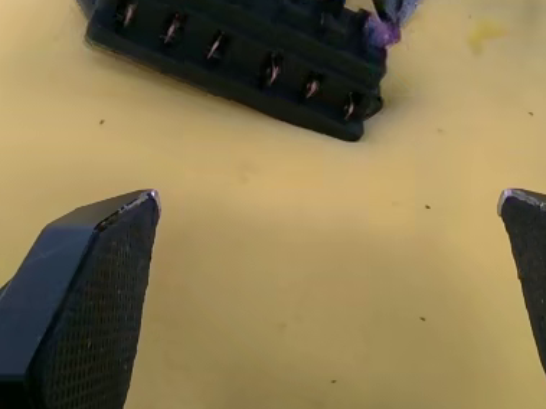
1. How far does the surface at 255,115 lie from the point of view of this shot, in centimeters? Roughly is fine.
The camera sees the surface at 255,115 at a depth of 17 cm.
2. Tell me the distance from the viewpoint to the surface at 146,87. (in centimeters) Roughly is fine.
The estimated depth of the surface at 146,87 from the camera is 17 cm.
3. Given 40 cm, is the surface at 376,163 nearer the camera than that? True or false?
true
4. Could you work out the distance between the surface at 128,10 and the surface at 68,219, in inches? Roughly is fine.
In the real scene, the surface at 128,10 and the surface at 68,219 are separated by 4 in, point to point.
